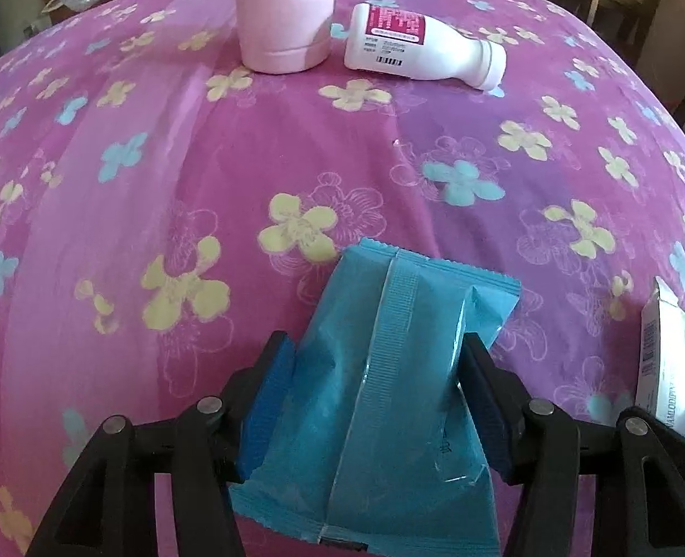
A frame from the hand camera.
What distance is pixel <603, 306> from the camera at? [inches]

approx. 5.5 in

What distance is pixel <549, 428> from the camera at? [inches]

approx. 2.5 in

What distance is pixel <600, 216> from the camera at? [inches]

approx. 6.6 in

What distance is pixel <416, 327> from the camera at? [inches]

approx. 4.2 in

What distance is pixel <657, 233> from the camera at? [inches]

approx. 6.5 in

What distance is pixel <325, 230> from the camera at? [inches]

approx. 6.0 in

